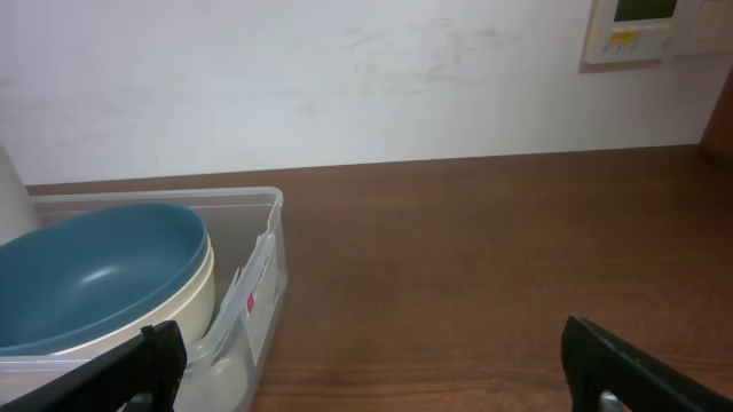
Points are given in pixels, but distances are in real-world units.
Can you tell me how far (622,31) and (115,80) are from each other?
74.2 centimetres

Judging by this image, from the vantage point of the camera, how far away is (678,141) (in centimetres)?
60.1

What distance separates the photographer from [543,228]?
430 millimetres

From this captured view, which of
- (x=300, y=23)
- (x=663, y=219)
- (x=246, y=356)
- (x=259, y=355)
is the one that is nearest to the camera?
(x=246, y=356)

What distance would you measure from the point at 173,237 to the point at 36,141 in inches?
18.68

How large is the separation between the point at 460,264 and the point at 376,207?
0.15 metres

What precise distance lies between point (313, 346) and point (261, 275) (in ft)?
0.28

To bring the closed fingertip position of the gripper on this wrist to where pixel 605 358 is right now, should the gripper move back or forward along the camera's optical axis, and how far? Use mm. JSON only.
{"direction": "back", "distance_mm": 21}

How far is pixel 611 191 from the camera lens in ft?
1.61

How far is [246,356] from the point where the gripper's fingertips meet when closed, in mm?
172

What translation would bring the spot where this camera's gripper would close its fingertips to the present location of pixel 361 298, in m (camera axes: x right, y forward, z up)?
(-0.002, 0.252, -0.052)

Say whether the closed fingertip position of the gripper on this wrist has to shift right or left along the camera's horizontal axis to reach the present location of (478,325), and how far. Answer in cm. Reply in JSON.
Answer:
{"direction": "right", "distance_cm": 9.7}

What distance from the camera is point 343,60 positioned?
0.55m

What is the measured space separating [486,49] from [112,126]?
1.960 ft

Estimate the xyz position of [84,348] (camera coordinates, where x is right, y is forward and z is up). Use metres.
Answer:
(-0.162, 0.214, -0.084)

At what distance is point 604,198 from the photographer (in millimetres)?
478

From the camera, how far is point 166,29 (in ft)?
1.75

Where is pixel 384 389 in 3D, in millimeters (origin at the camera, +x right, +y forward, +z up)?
(15, 266, -133)

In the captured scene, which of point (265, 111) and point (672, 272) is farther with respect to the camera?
point (265, 111)

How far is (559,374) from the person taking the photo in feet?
0.88

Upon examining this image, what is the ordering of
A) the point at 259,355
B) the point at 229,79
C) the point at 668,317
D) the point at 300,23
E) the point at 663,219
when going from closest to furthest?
the point at 259,355 < the point at 668,317 < the point at 663,219 < the point at 300,23 < the point at 229,79

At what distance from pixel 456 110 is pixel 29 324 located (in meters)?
0.56

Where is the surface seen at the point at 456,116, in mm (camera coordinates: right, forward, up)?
(148, 589, 140)

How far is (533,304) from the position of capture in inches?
12.90

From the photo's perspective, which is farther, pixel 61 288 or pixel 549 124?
pixel 549 124

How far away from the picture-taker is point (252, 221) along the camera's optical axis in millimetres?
341

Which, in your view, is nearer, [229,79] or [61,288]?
[61,288]
